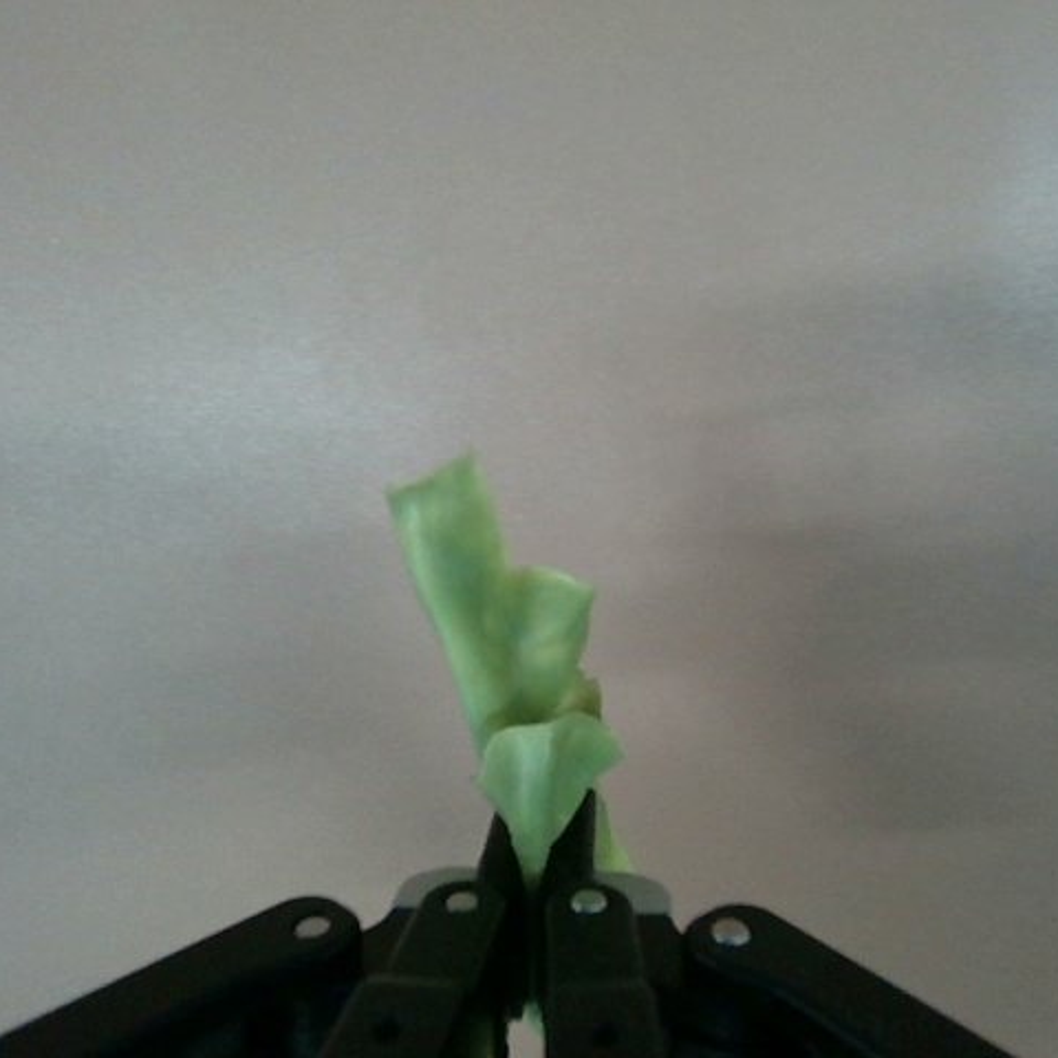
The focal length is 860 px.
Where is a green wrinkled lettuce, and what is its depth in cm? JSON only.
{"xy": [512, 627], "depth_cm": 14.4}
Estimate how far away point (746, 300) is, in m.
0.265
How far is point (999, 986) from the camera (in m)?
0.306
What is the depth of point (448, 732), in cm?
29.7
